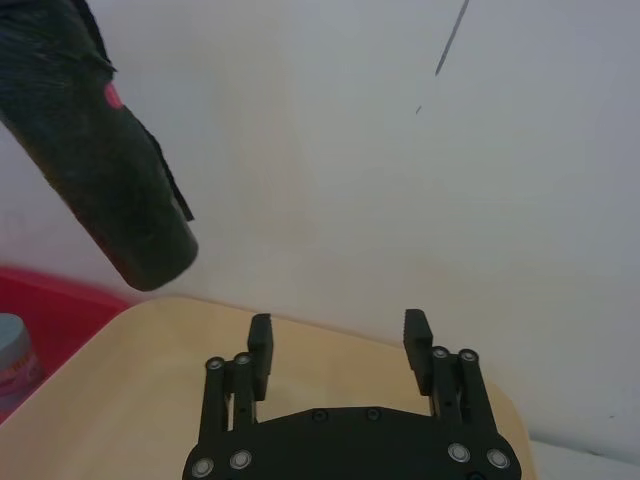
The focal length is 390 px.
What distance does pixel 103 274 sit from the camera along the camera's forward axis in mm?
404

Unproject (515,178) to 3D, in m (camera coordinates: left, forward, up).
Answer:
(-0.129, 0.260, 0.041)

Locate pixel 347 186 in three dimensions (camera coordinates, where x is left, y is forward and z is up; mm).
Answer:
(-19, 290, 39)

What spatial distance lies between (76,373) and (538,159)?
370 millimetres

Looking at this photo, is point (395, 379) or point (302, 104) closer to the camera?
point (302, 104)

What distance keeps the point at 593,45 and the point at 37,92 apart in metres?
0.267

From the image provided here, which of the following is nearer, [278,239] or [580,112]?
[580,112]

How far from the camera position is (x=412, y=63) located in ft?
0.787

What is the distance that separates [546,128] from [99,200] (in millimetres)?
250

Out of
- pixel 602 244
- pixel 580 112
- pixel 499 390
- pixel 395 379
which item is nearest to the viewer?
pixel 580 112

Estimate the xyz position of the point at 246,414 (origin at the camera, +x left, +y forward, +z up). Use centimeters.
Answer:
(2.4, 12.5, -5.6)

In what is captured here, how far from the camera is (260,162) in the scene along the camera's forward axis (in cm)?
29.7

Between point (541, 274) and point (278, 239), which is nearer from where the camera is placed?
point (541, 274)

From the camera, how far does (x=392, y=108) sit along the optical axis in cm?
25.6

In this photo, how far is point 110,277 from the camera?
40.3 cm

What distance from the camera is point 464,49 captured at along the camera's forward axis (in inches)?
9.04

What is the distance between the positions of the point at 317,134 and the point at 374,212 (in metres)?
0.071

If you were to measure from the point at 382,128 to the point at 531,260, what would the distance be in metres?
0.144

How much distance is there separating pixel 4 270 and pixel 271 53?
14.60 inches

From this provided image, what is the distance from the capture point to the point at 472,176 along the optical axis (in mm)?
266

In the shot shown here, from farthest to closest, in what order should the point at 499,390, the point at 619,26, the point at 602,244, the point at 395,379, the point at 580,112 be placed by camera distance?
1. the point at 395,379
2. the point at 499,390
3. the point at 602,244
4. the point at 580,112
5. the point at 619,26

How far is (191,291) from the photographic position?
0.388 m

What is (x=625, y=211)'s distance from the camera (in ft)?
0.835
